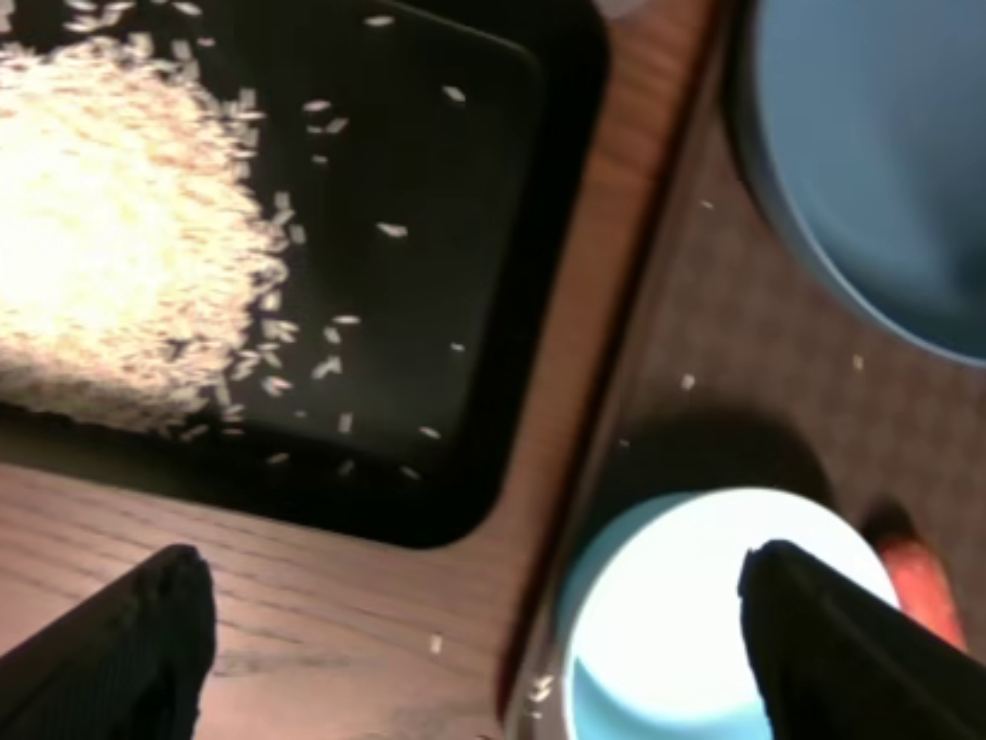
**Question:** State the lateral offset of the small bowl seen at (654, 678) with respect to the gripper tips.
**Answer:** Roughly 6.9 cm right for the small bowl seen at (654, 678).

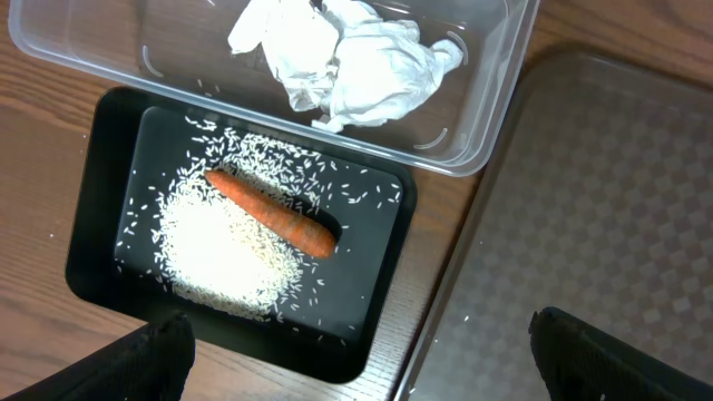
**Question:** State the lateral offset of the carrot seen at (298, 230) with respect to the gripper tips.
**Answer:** Roughly 5.1 cm left for the carrot seen at (298, 230).

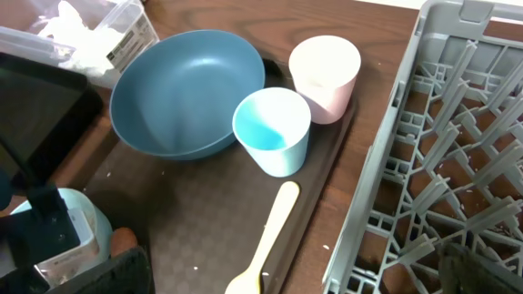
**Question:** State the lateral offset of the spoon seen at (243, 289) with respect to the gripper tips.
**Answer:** Roughly 4.6 cm left for the spoon seen at (243, 289).

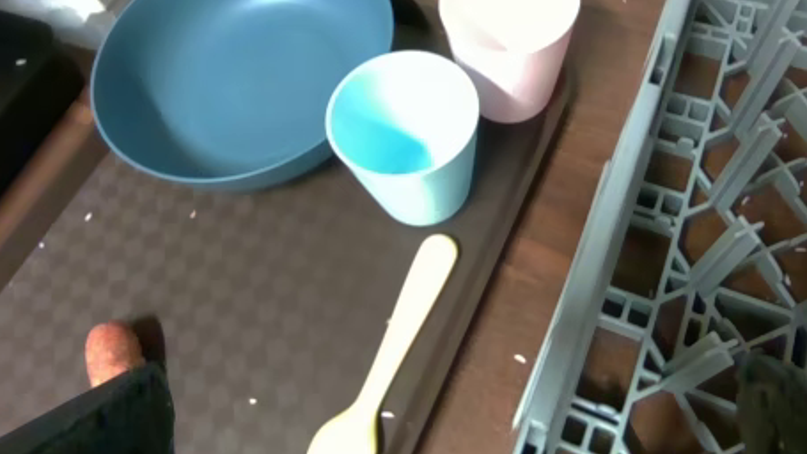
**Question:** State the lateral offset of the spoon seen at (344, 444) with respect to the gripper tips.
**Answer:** Roughly 5.1 cm left for the spoon seen at (344, 444).

